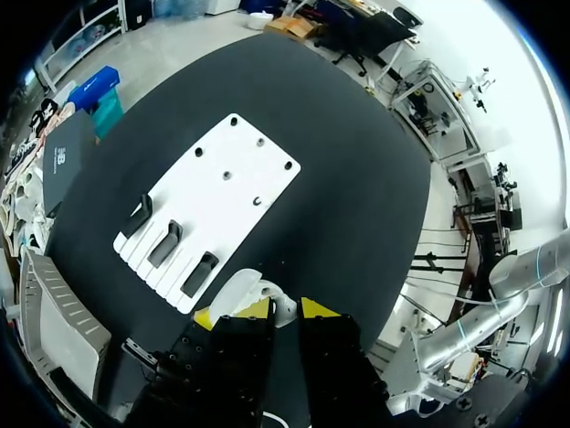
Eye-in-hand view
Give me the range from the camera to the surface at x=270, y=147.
About 31.1 cm.
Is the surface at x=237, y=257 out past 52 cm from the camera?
No.
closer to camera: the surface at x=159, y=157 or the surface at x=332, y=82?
The surface at x=159, y=157.
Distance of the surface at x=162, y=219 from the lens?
About 23.8 cm.
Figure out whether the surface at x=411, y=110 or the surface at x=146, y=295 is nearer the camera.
The surface at x=146, y=295.
